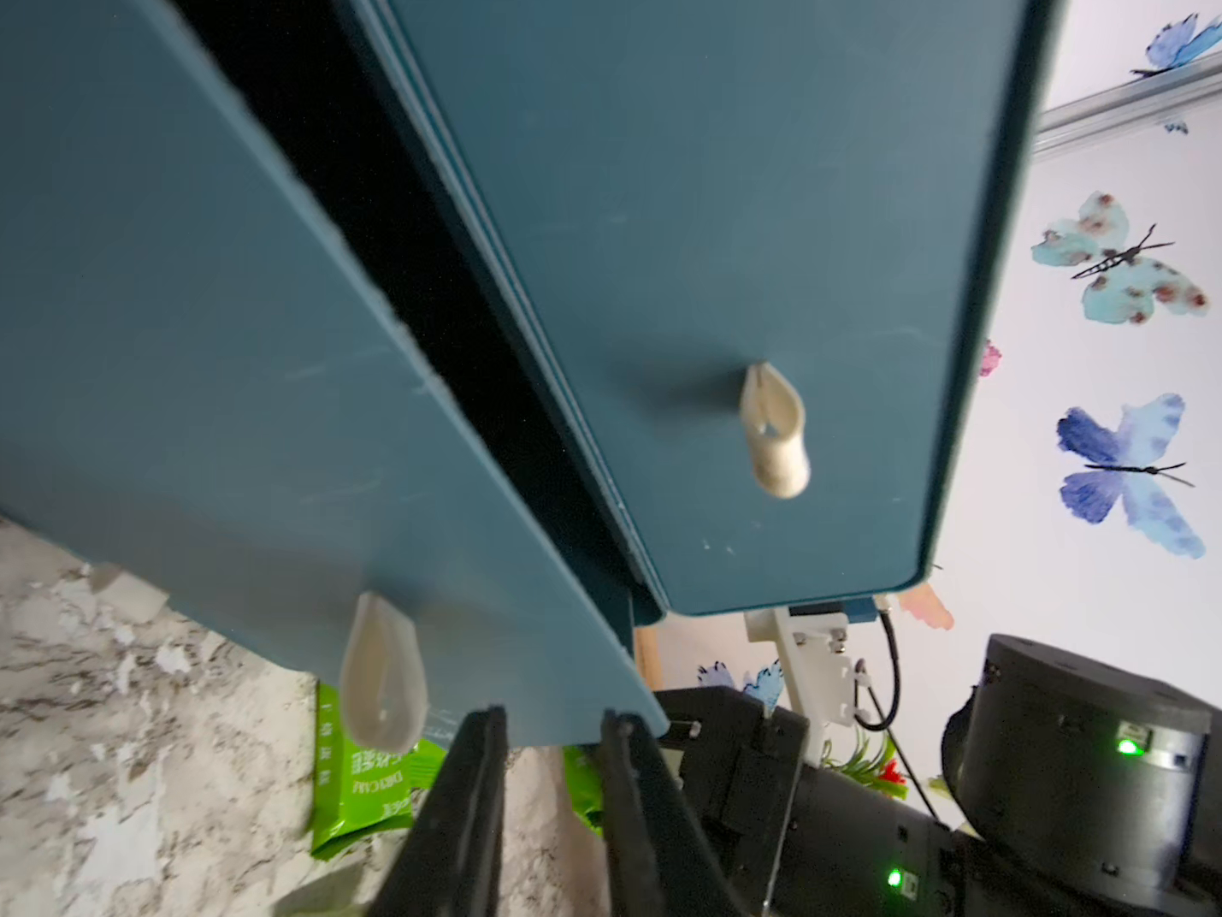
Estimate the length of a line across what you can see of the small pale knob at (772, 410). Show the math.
True size ≈ 2.3 cm
Edges: (761, 362), (792, 497)
Size in pixels = √((792 - 761)² + (497 - 362)²) = 139 px
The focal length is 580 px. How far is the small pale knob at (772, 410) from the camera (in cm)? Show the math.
Depth = focal length · true size / size in pixels = 580 · 2.3 / 139 = 9.6 cm
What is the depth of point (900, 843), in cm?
19.6
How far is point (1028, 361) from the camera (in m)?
0.579
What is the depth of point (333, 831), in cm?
21.3
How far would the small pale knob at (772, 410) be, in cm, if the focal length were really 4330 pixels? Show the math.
Depth = focal length · true size / size in pixels = 4330 · 2.3 / 139 = 71.6 cm
